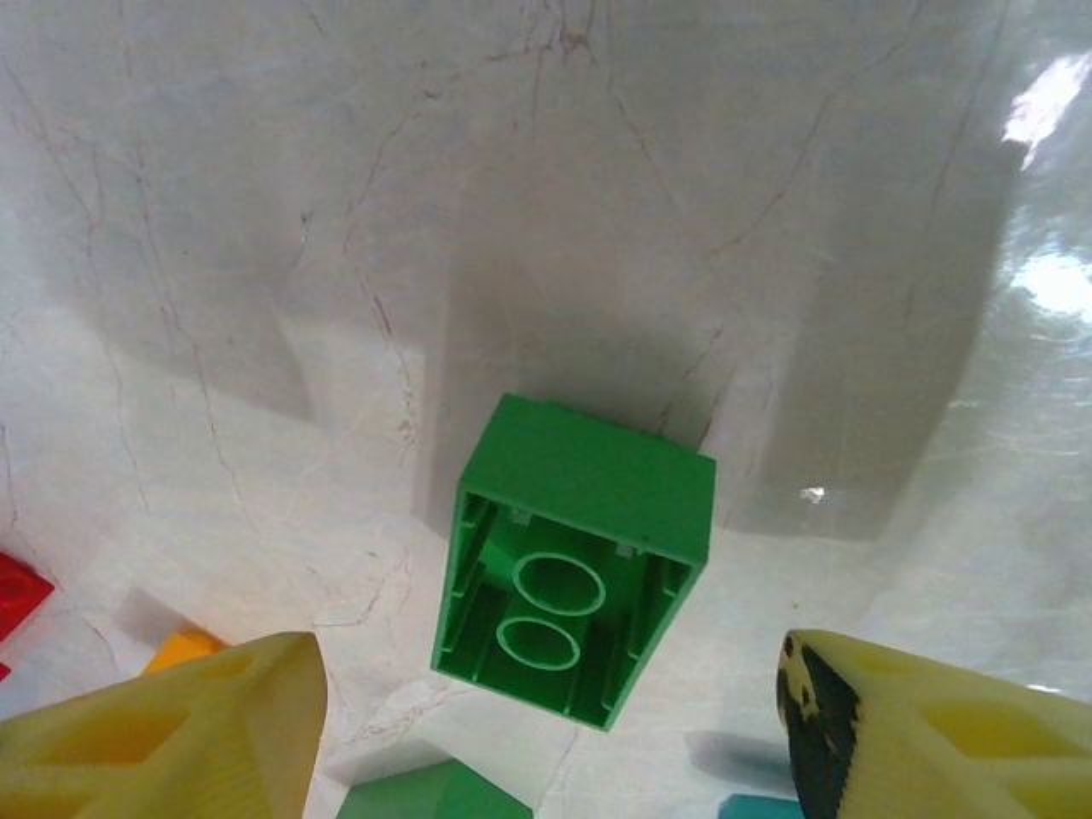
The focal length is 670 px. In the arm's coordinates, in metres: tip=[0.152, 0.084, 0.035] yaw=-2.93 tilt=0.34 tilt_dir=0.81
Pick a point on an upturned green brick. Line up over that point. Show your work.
Upturned green brick: pixel (572, 555)
Going straight down, the gripper lands at: (561, 624)
Error right in the image ≈ 0.001 m
Error up in the image ≈ 0.015 m
Image right, in the arm's axes = (cos(yaw), sin(yaw)) = (cos(-2.93), sin(-2.93)) = (-0.978, -0.210)
Image up, in the arm's axes = (-sin(yaw), cos(yaw)) = (0.210, -0.978)
Move = error right * image right + error up * image up = 0.001 * (-0.978, -0.210) + 0.015 * (0.210, -0.978) = (0.002, -0.015) m
Target = tip + move = (0.152, 0.084) + (0.002, -0.015) = (0.154, 0.069) m
Length of the move = sqrt(0.002^2 + (-0.015)^2) = 0.015 m
Lined up to begin with (within 0.02 m)? 0.015 < 0.02, so yes
